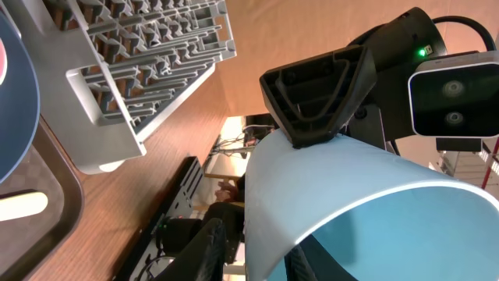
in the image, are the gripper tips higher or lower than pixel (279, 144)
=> Lower.
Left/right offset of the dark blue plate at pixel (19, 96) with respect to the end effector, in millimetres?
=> 208 mm to the left.
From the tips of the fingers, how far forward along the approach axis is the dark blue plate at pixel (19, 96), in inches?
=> 5.9 in.
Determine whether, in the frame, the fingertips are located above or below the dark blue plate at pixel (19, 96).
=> Below.
